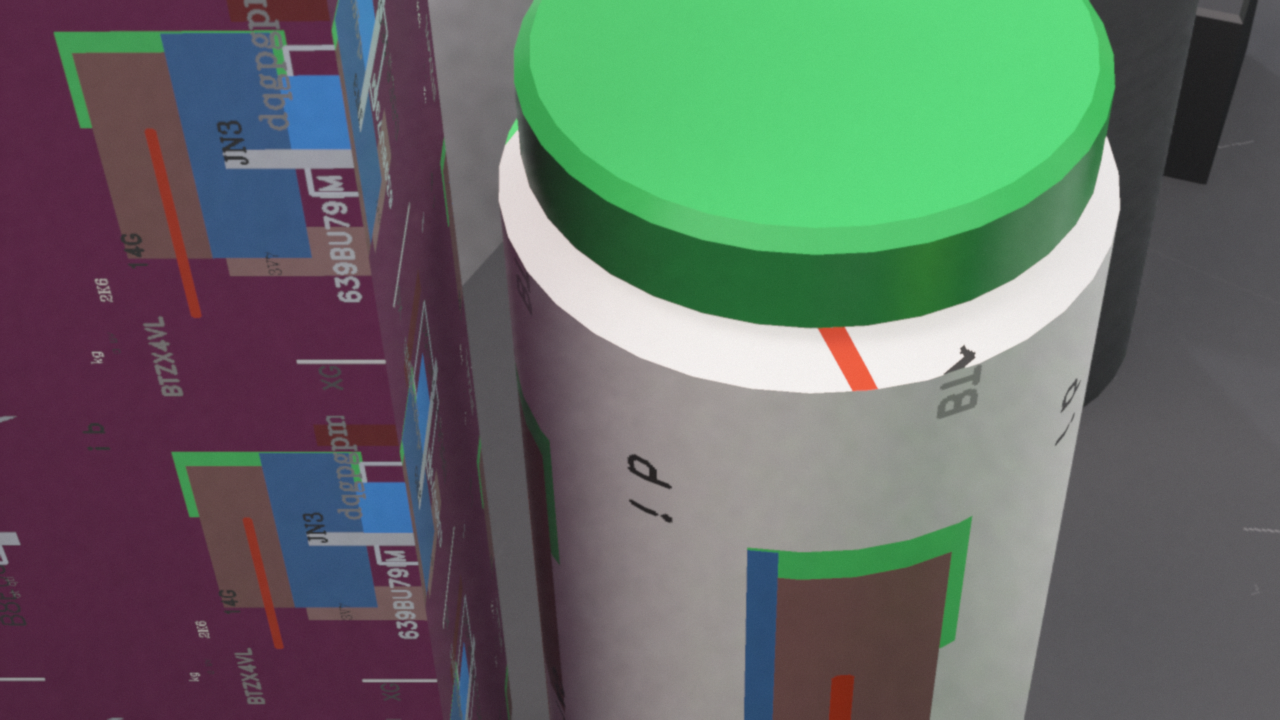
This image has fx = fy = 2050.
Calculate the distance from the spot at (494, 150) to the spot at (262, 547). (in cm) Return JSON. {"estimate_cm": 19.6}
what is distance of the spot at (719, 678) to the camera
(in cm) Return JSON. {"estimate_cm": 27.0}
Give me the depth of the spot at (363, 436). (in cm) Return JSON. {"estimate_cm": 22.5}
